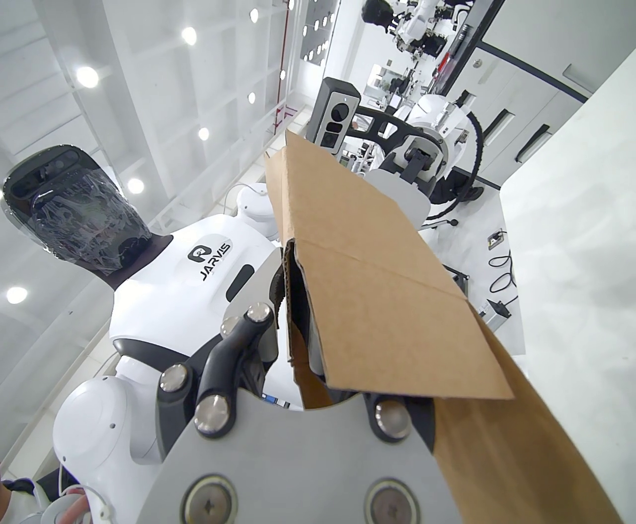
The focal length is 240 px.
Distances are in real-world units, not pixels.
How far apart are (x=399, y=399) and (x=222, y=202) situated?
5.624 m

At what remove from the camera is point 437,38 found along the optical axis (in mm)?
1412

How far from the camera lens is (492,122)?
67.5 cm

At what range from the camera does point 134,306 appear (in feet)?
1.153

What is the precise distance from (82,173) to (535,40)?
1.013 m

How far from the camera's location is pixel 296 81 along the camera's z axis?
6051 millimetres

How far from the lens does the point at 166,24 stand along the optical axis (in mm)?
2998

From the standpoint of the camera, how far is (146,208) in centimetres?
396.9

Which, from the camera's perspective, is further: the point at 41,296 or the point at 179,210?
the point at 179,210

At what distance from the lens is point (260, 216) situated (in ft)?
1.699

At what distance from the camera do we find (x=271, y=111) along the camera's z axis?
571.9 cm

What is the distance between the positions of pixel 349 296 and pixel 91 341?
5.003 metres

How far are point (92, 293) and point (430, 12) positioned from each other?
16.460ft

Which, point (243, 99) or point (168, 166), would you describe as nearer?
point (168, 166)

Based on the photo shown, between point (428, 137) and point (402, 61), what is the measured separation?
19.823 feet

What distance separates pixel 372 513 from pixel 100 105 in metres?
4.440

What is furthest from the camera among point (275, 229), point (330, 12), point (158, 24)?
point (330, 12)

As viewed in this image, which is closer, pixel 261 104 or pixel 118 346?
pixel 118 346

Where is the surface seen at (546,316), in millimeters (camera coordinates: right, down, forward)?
(370, 91, 338)

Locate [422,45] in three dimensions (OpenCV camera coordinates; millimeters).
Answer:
(782, -1416, 1477)

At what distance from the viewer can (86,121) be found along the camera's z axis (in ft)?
9.568

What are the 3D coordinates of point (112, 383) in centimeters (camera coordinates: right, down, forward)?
(-26.5, 17.4, 31.8)

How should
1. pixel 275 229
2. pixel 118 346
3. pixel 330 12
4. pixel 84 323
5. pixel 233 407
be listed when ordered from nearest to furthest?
1. pixel 233 407
2. pixel 118 346
3. pixel 275 229
4. pixel 84 323
5. pixel 330 12
